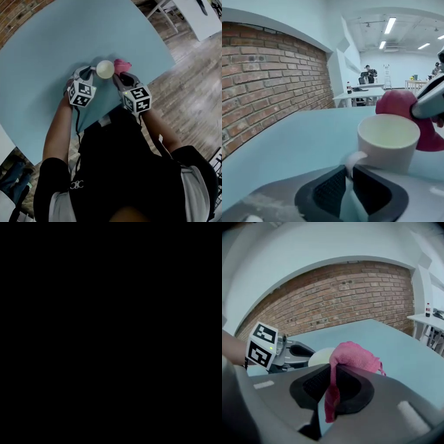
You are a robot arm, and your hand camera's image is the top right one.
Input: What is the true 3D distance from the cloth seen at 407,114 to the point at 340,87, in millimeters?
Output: That's roughly 1320 millimeters.
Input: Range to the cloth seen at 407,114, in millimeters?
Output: Close to 100 millimeters.
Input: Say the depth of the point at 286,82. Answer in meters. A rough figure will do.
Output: The point at 286,82 sits about 0.66 meters away.
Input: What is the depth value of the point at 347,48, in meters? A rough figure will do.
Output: The point at 347,48 sits about 1.38 meters away.
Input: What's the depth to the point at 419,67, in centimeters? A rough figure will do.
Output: 329 centimeters, roughly.
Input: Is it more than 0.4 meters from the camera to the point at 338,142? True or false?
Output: false
